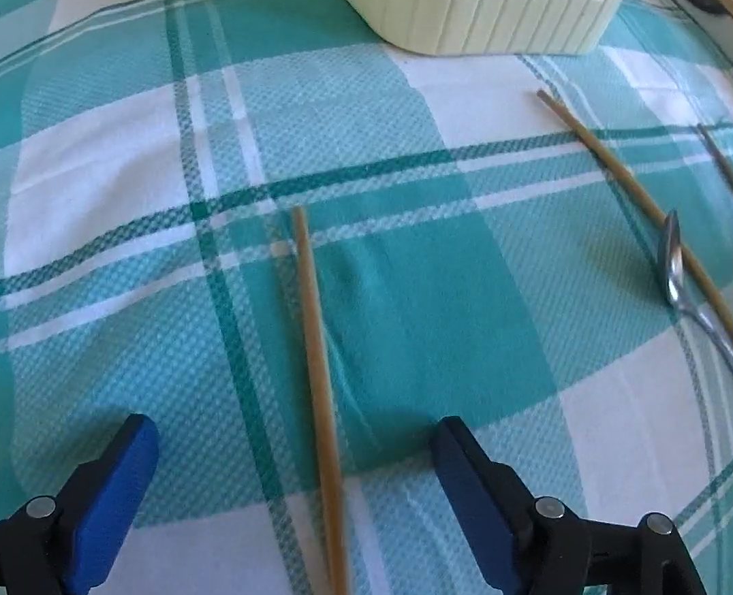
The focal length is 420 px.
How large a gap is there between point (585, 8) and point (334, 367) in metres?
0.228

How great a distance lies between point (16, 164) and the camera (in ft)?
0.421

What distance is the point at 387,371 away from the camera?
0.410 feet

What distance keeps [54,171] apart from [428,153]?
150 millimetres

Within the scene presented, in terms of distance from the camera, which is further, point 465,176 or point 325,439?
point 465,176

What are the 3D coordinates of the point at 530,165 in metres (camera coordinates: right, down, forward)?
(0.071, -0.055, 0.164)

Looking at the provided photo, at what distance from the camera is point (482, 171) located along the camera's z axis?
158 millimetres

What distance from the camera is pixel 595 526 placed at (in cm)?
6.9

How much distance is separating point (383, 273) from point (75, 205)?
0.115 metres

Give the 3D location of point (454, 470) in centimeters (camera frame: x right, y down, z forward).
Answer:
(2.4, 4.3, 9.9)

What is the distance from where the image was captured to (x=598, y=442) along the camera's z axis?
12.9cm

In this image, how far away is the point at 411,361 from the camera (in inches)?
5.02

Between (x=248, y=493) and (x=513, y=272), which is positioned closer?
(x=248, y=493)

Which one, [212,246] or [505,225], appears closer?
[212,246]

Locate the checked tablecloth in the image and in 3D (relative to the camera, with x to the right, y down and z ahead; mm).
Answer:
[92, 201], at (-98, -37, 128)

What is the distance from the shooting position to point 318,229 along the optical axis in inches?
5.41

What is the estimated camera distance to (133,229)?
0.126 metres

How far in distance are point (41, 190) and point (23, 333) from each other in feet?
0.197
